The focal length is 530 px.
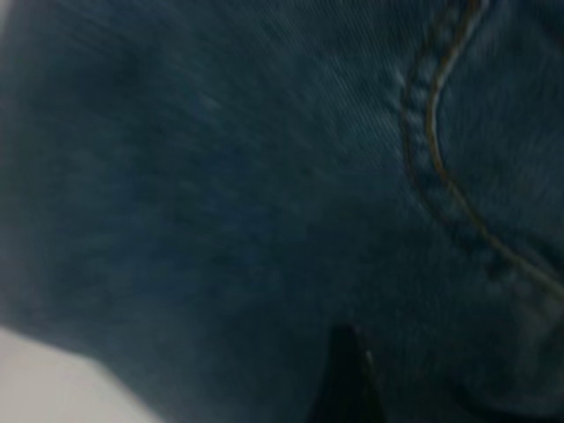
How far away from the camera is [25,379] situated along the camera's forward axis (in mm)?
230
